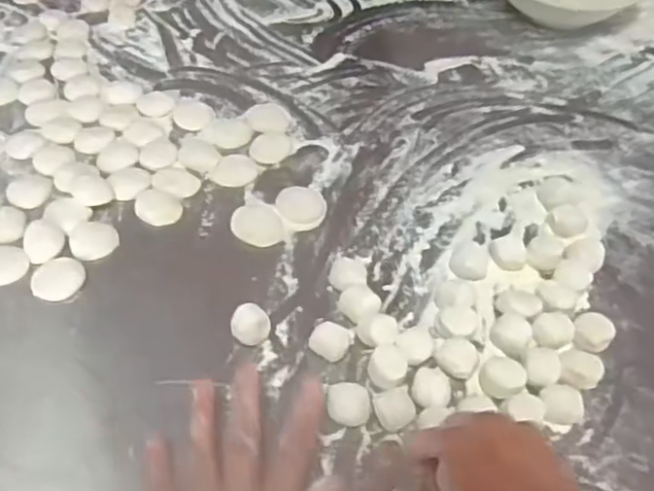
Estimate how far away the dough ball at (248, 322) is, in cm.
45.6
